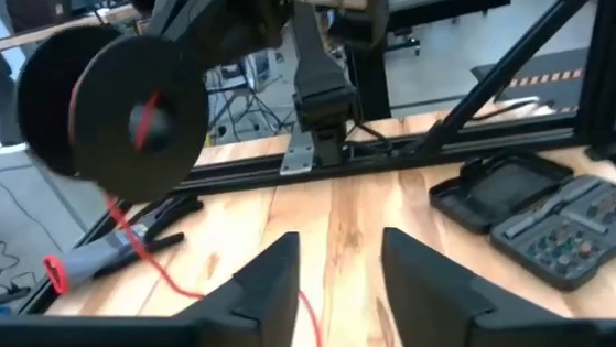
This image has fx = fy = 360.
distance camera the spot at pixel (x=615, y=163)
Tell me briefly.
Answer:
Approximately 17.5 inches.
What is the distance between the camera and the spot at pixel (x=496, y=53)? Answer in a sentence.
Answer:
The spot at pixel (x=496, y=53) sits about 117.1 inches away.
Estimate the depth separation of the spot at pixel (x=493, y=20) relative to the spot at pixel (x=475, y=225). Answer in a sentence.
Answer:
That's about 133.7 inches.
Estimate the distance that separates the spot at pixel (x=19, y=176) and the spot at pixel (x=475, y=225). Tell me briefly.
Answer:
Around 154.5 inches.
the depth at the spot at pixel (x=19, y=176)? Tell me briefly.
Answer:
125.3 inches, roughly.
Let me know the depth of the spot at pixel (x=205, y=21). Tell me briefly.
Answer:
Approximately 7.2 inches.
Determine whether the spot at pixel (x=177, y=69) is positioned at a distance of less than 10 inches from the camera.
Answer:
Yep
